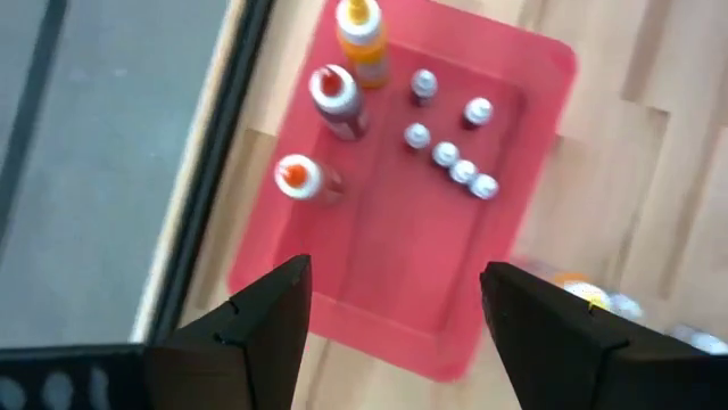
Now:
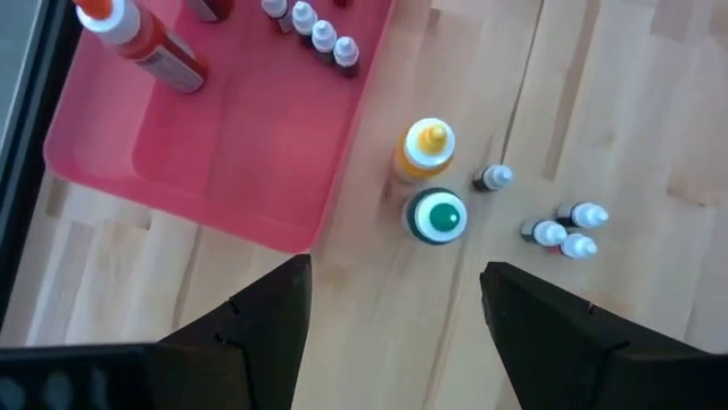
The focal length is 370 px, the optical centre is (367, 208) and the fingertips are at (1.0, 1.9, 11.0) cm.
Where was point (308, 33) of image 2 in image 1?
[448, 167]
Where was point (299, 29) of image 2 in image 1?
[441, 163]
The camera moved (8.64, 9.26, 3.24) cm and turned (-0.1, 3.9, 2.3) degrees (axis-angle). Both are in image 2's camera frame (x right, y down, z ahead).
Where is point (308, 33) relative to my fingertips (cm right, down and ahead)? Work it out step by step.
Match in image 1: (448, 167)
Lens distortion: small
With the camera's turn undone = (448, 167) rotated by (0.1, -3.9, -2.3) degrees = (420, 164)
Disparity in y = 164 - 33 = 131 px
Pixels from centre = 164 - 208 = -44 px
Depth = (focal length * move down - pixels from centre * move ahead) / disparity = (370 * 9.26 - (-44) * 3.24) / 131 = (3426.2 - (-142.56)) / 131 = 3568.76 / 131 = 27.2 cm
Right of the camera = (x - centre x) * depth / focal length = (308 - 367) * 27.2 / 370 = -4.3 cm
Down from the camera = (y - centre y) * depth / focal length = (33 - 208) * 27.2 / 370 = -12.9 cm
From the fingertips = (right, down, depth) - fingertips = (-4.3, -12.9, 27.2) - (1.0, 1.9, 11.0) = (-5.3, -14.8, 16.2) cm
Between the fingers? no
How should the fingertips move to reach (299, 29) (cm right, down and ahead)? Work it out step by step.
Match in image 1: (441, 163)
Lens distortion: small
With the camera's turn undone = (441, 163) rotated by (0.1, -3.9, -2.3) degrees = (413, 160)
Disparity in y = 160 - 29 = 131 px
Pixels from centre = 160 - 208 = -48 px
Depth = (focal length * move down - pixels from centre * move ahead) / disparity = (370 * 9.26 - (-48) * 3.24) / 131 = (3426.2 - (-155.52)) / 131 = 3581.72 / 131 = 27.3 cm
Right of the camera = (x - centre x) * depth / focal length = (299 - 367) * 27.3 / 370 = -5.0 cm
Down from the camera = (y - centre y) * depth / focal length = (29 - 208) * 27.3 / 370 = -13.2 cm
From the fingertips = (right, down, depth) - fingertips = (-5.0, -13.2, 27.3) - (1.0, 1.9, 11.0) = (-6.0, -15.1, 16.3) cm
Between the fingers? no
